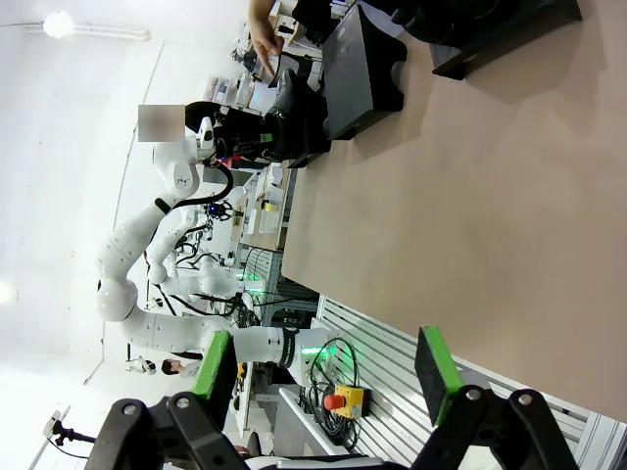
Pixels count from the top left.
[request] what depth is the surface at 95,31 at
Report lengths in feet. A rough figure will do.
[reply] roughly 14 feet
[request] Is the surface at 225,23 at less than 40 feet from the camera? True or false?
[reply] true
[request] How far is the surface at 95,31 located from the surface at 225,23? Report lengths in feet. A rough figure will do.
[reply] roughly 7 feet
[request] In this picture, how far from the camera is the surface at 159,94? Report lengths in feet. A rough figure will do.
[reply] roughly 16 feet
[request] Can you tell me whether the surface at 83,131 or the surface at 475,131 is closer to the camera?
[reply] the surface at 475,131
